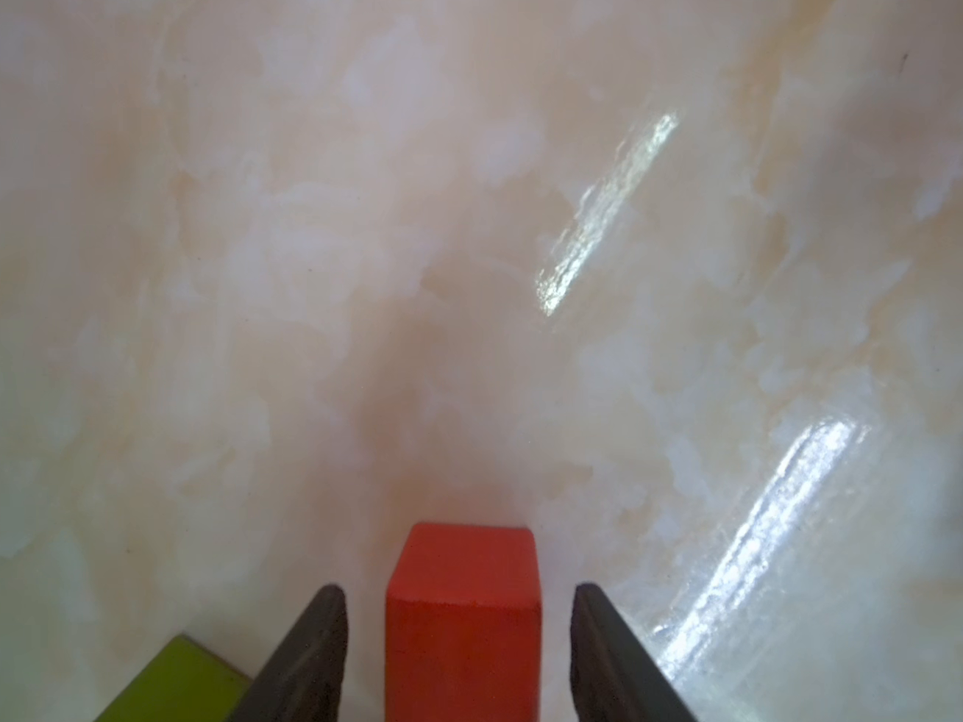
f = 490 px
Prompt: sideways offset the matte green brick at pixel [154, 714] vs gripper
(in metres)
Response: left by 0.067 metres

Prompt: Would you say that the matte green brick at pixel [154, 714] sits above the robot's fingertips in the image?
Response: no

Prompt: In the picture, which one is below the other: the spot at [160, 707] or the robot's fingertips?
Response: the spot at [160, 707]

